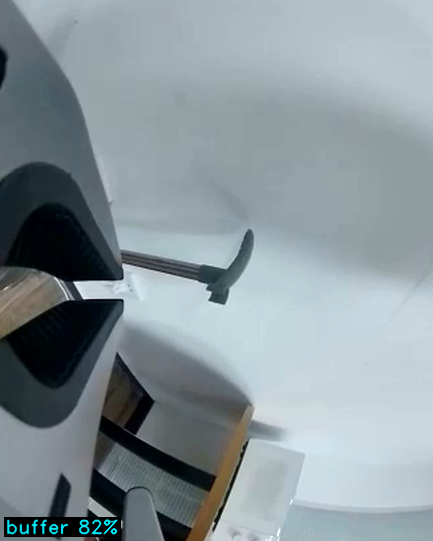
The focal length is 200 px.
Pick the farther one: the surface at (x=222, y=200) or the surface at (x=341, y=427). The surface at (x=341, y=427)
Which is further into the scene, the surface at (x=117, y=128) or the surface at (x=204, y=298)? The surface at (x=204, y=298)
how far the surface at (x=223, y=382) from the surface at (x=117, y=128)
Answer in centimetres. About 69.6 cm
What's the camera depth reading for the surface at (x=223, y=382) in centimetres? About 59.3 cm
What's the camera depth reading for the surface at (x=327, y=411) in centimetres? About 47.8 cm
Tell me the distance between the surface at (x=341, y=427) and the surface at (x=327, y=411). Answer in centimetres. About 15.4 cm
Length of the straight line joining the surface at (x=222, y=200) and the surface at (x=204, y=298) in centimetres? About 20.3 cm
